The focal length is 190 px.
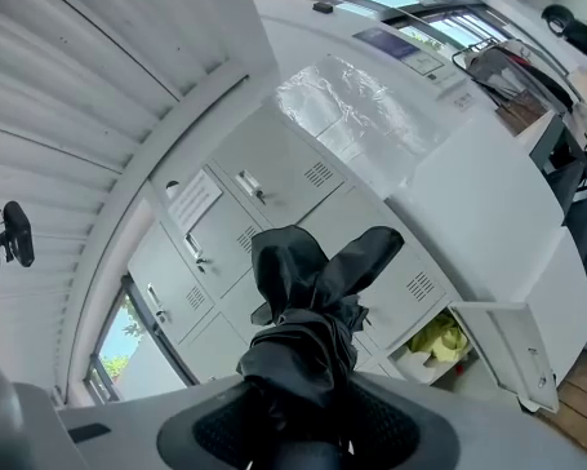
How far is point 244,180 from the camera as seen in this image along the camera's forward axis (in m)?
0.660

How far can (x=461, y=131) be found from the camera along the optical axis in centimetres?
48.6

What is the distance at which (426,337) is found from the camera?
57.0cm

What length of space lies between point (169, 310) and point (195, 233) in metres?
0.326

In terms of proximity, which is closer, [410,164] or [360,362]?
[360,362]

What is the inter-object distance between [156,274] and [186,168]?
95.6cm

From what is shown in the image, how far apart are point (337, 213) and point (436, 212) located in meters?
0.286

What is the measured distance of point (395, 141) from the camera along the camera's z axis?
667mm

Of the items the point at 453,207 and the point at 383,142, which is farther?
the point at 383,142

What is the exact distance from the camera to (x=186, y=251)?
681mm

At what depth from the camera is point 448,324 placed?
1.845ft

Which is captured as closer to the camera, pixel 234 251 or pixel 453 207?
pixel 453 207

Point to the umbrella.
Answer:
[311, 288]

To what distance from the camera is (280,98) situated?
2.640 ft

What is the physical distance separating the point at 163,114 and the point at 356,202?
1711 mm

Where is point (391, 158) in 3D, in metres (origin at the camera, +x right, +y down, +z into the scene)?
(0.345, -0.287, 0.651)

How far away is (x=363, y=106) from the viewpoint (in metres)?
0.723

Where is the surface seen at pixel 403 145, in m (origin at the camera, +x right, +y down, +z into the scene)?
(0.400, -0.351, 0.658)
